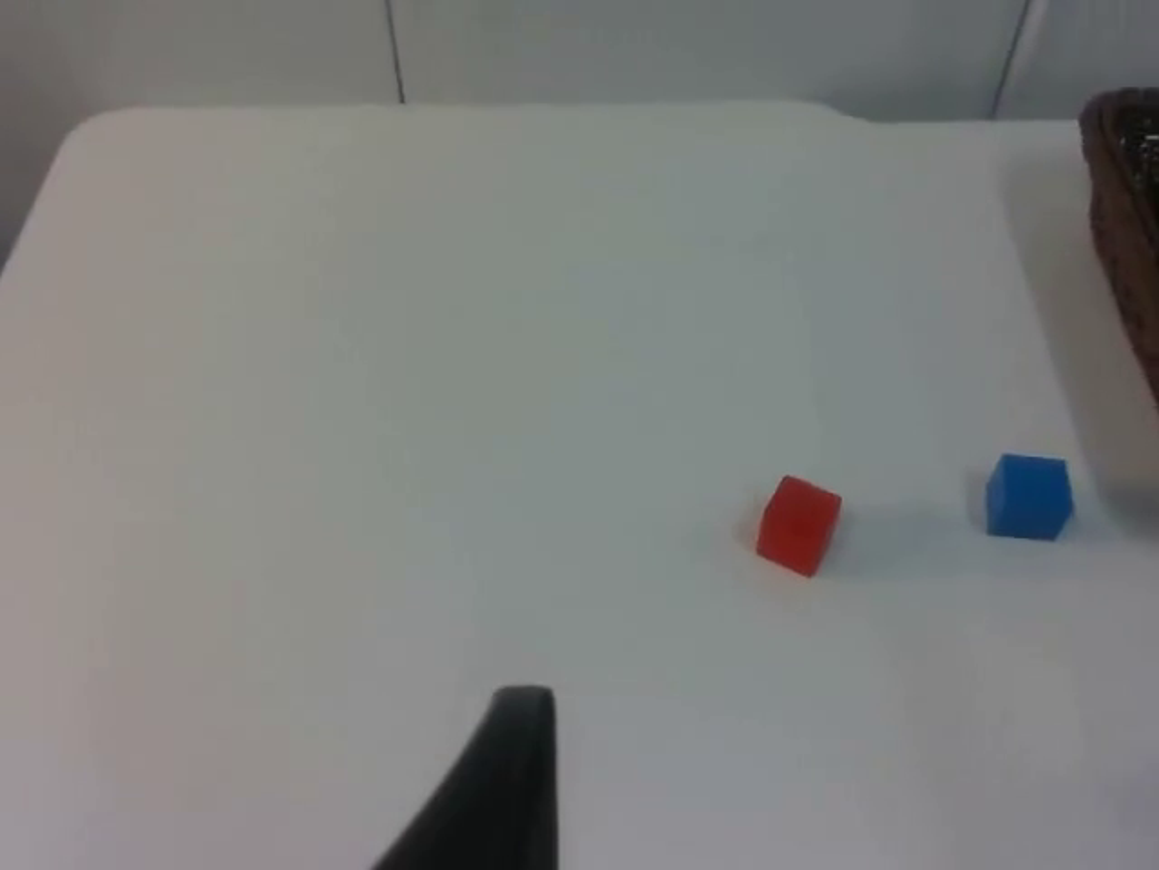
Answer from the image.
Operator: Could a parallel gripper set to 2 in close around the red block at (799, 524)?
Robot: Yep
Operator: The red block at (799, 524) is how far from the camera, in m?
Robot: ~0.490 m
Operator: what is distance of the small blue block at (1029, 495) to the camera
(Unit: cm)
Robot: ~50.2 cm
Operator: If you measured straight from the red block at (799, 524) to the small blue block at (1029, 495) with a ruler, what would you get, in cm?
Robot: ~10.6 cm
